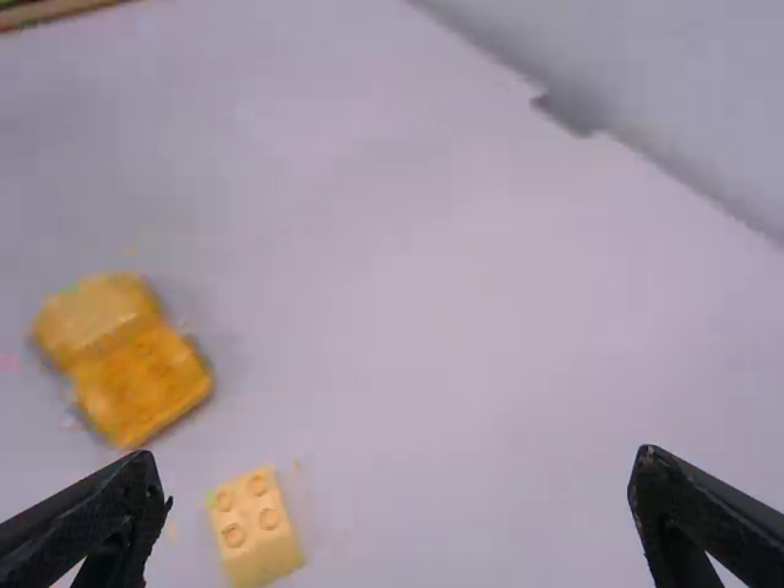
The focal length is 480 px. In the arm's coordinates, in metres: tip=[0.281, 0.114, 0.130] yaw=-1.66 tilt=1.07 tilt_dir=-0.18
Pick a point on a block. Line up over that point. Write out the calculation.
Block: pixel (260, 550)
Spot straight below the gripper: (343, 568)
Error right in the image: about -0.040 m
Error up in the image: about 0.005 m
Image right, in the arm's axes = (cos(yaw), sin(yaw)) = (cos(-1.66), sin(-1.66)) = (-0.089, -0.996)
Image up, in the arm's axes = (-sin(yaw), cos(yaw)) = (0.996, -0.089)
Move = error right * image right + error up * image up = -0.040 * (-0.089, -0.996) + 0.005 * (0.996, -0.089) = (0.009, 0.039) m
Goal = tip + move = (0.281, 0.114) + (0.009, 0.039) = (0.290, 0.153) m
Length of the move = sqrt(0.009^2 + 0.039^2) = 0.040 m
Lined up before moving (within 0.02 m)? 0.040 >= 0.02, so no
